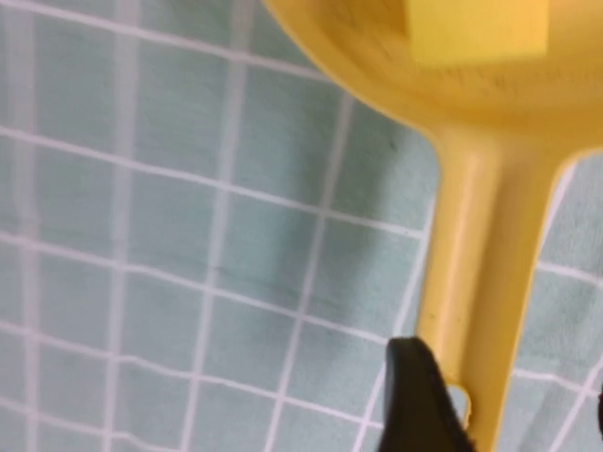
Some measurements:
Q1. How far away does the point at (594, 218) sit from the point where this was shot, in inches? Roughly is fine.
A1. About 8 in.

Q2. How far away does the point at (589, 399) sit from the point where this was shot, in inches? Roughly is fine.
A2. About 10 in.

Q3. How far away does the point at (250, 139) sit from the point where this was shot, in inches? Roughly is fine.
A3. About 8 in.

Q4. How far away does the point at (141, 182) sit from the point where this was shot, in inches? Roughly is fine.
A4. About 9 in.

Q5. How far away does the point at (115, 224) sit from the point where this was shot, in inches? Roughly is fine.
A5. About 9 in.

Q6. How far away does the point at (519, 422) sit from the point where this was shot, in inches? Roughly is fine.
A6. About 10 in.

